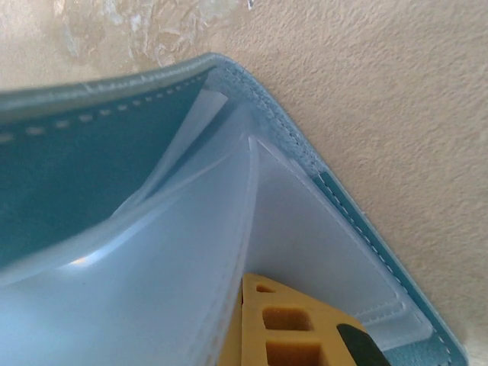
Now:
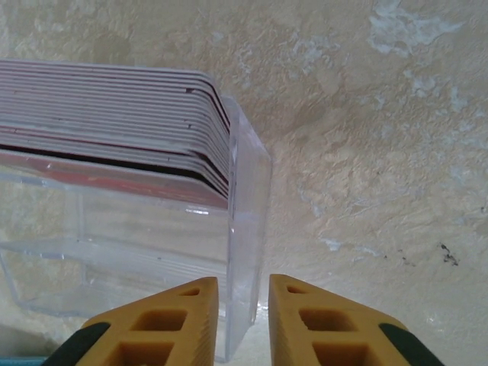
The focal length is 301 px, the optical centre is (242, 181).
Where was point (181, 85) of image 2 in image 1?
moved
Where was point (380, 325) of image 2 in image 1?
on the gripper
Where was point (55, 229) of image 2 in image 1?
out of view
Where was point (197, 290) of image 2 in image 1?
on the gripper
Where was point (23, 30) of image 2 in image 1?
out of view
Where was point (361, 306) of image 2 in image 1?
on the gripper
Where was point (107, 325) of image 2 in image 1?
on the gripper
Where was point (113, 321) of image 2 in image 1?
on the gripper
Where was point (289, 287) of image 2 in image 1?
on the gripper
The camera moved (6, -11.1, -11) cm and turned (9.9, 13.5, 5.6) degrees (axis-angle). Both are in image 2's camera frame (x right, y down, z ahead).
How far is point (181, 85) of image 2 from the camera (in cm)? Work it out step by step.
Same point in image 1: it moved, so can't triangulate
Depth by eye: about 6.6 cm
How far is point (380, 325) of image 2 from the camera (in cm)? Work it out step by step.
Same point in image 1: it moves with the camera, so can't triangulate
Depth by eye: about 6.3 cm
